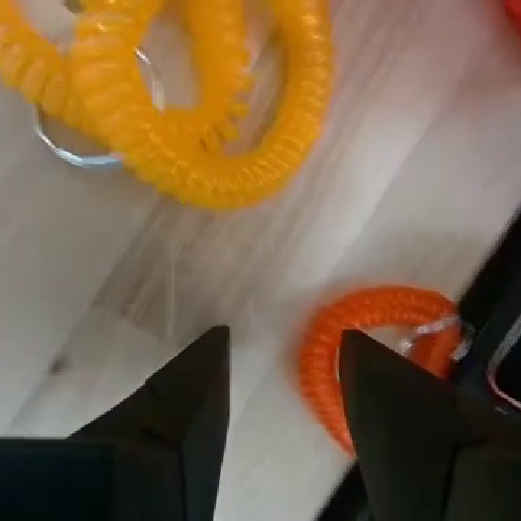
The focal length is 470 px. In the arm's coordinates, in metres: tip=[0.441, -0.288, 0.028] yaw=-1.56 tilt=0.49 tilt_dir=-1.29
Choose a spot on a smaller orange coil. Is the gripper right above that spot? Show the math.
Smaller orange coil: at (324, 356)
Where the gripper would land: (248, 326)
Error right in the picture ≈ 0.016 m
Error up in the picture ≈ -0.008 m
Picture right, in the arm's axes = (cos(yaw), sin(yaw)) = (cos(-1.56), sin(-1.56)) = (0.011, -1.000)
Picture up, in the arm's axes = (-sin(yaw), cos(yaw)) = (1.000, 0.011)
Move = error right * picture right + error up * picture up = 0.016 * (0.011, -1.000) + (-0.008) * (1.000, 0.011) = (-0.008, -0.016) m
New position = tip + move = (0.441, -0.288) + (-0.008, -0.016) = (0.433, -0.304) m
Distance to move = sqrt((-0.008)^2 + (-0.016)^2) = 0.018 m
Lined up (within 0.02 m)? 0.018 < 0.02, so yes
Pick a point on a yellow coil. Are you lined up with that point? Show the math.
Yellow coil: at (190, 87)
Where the gripper would land: (248, 326)
Error right in the picture ≈ -0.016 m
Error up in the picture ≈ 0.058 m
Picture right, in the arm's axes = (cos(yaw), sin(yaw)) = (cos(-1.56), sin(-1.56)) = (0.011, -1.000)
Picture up, in the arm's axes = (-sin(yaw), cos(yaw)) = (1.000, 0.011)
Move = error right * picture right + error up * picture up = -0.016 * (0.011, -1.000) + 0.058 * (1.000, 0.011) = (0.058, 0.017) m
New position = tip + move = (0.441, -0.288) + (0.058, 0.017) = (0.499, -0.271) m
Distance to move = sqrt(0.058^2 + 0.017^2) = 0.060 m
Lined up (within 0.02 m)? 0.060 >= 0.02, so no
